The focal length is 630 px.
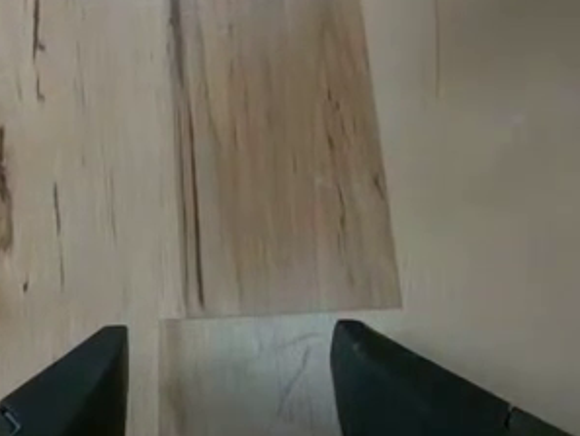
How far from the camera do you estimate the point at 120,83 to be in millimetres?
143

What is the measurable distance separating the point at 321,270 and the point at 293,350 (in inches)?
0.65

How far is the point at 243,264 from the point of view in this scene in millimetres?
126

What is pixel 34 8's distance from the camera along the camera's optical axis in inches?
6.03

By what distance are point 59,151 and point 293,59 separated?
0.184 feet

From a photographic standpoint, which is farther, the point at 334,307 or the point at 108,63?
the point at 108,63

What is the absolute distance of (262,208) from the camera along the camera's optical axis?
0.426 feet

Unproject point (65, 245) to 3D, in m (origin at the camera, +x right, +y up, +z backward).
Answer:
(-0.048, -0.006, -0.128)

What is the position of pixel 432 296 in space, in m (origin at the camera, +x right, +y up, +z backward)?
(0.026, -0.015, -0.122)

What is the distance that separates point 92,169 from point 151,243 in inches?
0.90

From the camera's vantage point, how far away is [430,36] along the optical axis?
0.146 metres

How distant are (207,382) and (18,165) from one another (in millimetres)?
66

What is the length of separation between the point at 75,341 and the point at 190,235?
0.103ft

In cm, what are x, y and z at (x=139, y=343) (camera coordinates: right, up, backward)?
(-3.0, -2.4, -12.0)

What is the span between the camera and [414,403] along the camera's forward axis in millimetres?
80

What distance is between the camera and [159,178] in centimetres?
13.3

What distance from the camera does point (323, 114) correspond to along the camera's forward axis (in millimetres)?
138

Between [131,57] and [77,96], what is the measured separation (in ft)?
0.052

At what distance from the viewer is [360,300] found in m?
0.122

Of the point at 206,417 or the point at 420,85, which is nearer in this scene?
the point at 206,417

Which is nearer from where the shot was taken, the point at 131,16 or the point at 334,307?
the point at 334,307
